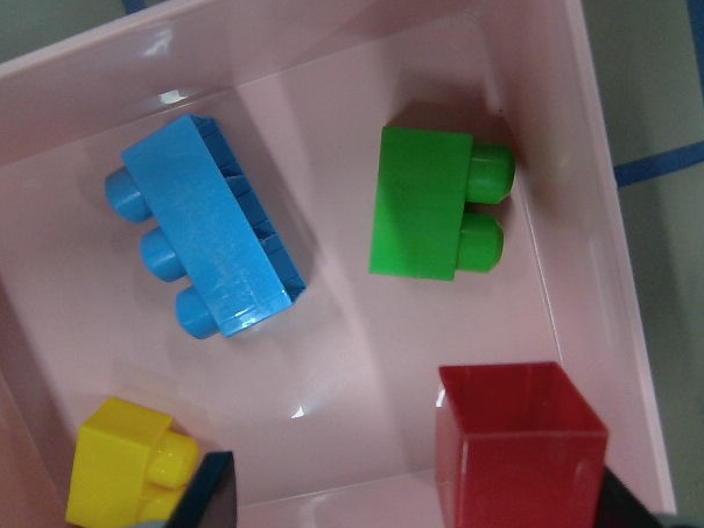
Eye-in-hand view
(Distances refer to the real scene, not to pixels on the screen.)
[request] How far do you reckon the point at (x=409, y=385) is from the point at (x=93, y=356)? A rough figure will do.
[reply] 173 mm
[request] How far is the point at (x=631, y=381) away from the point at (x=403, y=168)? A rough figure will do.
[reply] 116 mm
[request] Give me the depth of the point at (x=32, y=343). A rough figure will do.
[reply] 300 mm
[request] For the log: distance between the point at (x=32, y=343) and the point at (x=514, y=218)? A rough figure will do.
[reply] 266 mm
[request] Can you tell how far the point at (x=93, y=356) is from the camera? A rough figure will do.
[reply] 298 mm
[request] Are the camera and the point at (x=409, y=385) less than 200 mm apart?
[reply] nope
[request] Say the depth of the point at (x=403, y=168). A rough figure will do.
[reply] 224 mm
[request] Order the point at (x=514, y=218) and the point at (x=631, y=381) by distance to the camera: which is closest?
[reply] the point at (x=631, y=381)
